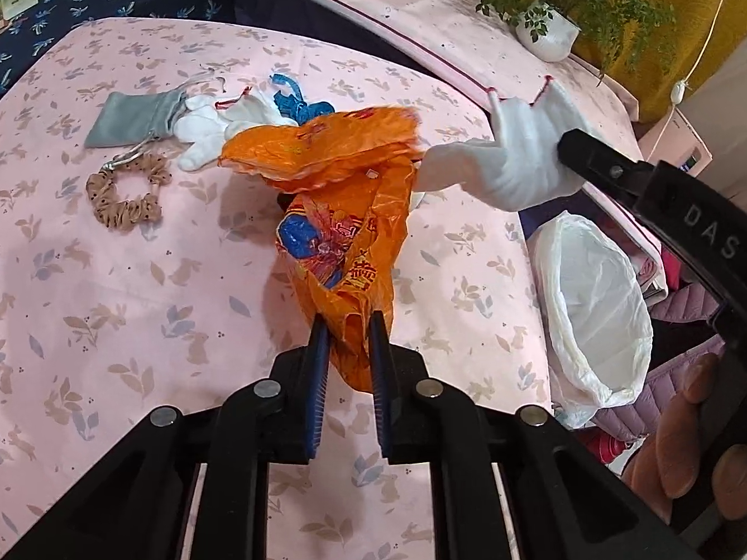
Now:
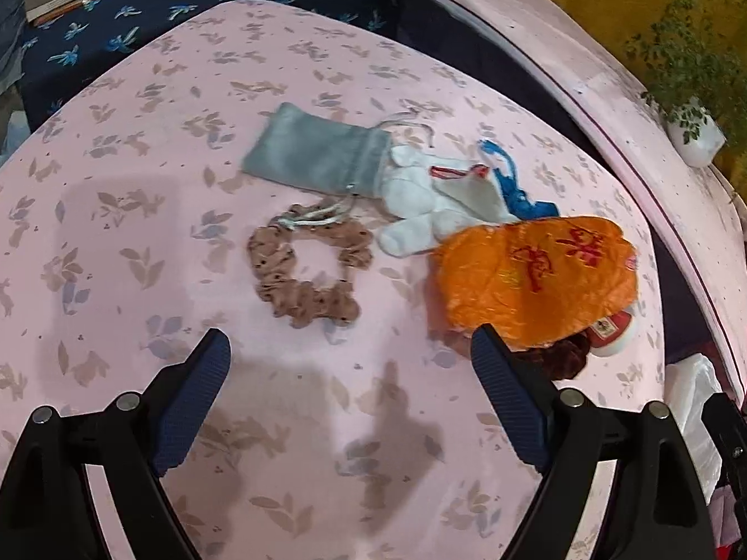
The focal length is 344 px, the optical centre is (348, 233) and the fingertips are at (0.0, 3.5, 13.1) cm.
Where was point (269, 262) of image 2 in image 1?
[98, 193]
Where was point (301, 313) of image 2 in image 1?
[120, 220]
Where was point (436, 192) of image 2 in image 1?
[222, 120]
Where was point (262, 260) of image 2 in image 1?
[94, 193]
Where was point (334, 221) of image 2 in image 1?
[137, 156]
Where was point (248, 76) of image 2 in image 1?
[90, 82]
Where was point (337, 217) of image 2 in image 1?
[139, 153]
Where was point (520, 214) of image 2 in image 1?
[301, 119]
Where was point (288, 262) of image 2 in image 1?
[110, 190]
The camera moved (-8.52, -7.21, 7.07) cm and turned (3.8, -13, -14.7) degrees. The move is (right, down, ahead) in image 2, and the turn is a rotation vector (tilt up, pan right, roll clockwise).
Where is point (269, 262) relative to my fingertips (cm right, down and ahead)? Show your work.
Same point in image 1: (98, 193)
Lens distortion: too large to triangulate
Depth by eye ≈ 18.4 cm
Right of the camera = (x - centre x) * depth / focal length = (269 - 348) * 18.4 / 344 = -4.2 cm
Down from the camera = (y - centre y) * depth / focal length = (262 - 233) * 18.4 / 344 = 1.6 cm
Offset = (right, down, depth) - fingertips = (-4.2, 1.6, 18.4) - (0.0, 3.5, 13.1) = (-4.2, -1.9, 5.3) cm
Between the fingers? no
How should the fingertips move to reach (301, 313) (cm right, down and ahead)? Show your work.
Same point in image 1: (120, 220)
Lens distortion: too large to triangulate
Depth by eye ≈ 17.9 cm
Right of the camera = (x - centre x) * depth / focal length = (301 - 348) * 17.9 / 344 = -2.4 cm
Down from the camera = (y - centre y) * depth / focal length = (313 - 233) * 17.9 / 344 = 4.2 cm
Offset = (right, down, depth) - fingertips = (-2.4, 4.2, 17.9) - (0.0, 3.5, 13.1) = (-2.4, 0.7, 4.8) cm
Between the fingers? no
